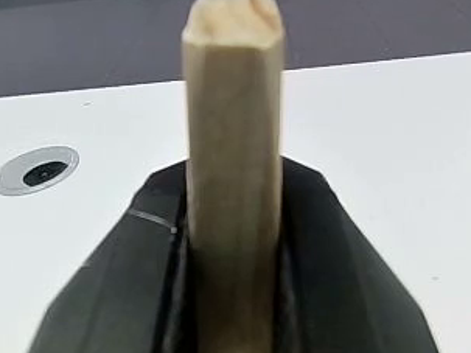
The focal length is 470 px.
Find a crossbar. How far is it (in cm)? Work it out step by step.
Position in the image: (230, 95)
Opposite edges: (188, 237), (279, 237)
Apparent size = 279 - 188 = 91 px
True size ≈ 1.3 cm
Depth = focal length * true size / apparent size = 470 * 1.3 / 91 = 6.7 cm
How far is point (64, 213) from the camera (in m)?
0.290
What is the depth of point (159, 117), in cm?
38.9
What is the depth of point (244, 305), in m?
0.072
